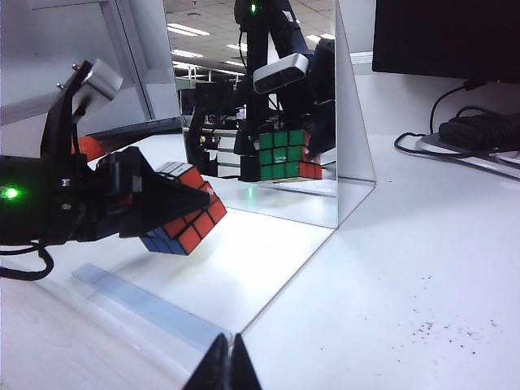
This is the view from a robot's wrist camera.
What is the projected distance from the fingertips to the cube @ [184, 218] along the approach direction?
0.183 m
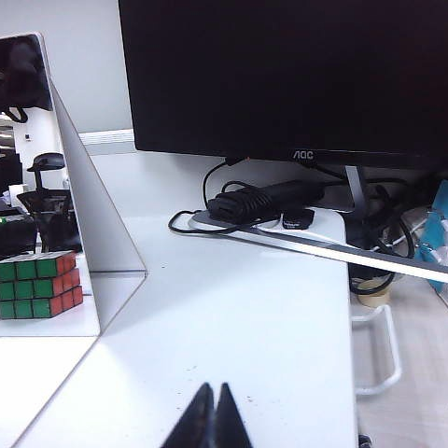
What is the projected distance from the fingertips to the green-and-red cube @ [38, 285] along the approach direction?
0.200 m
